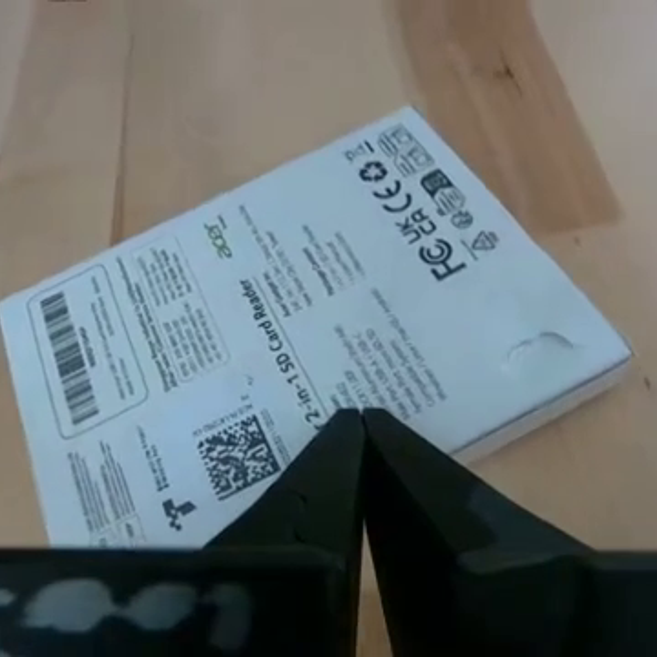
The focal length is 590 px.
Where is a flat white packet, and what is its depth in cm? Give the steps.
Location: (311, 329)
Edges: (34, 474), (530, 241)
Apparent size = sqrt((530 - 34)**2 + (474 - 241)**2) = 548 px
Physical size ~ 11.0 cm
Distance = focal length * physical size / apparent size = 590 * 11.0 / 548 = 11.8 cm
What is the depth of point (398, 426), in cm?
9.6
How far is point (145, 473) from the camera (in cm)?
11.2
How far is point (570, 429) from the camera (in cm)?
10.7
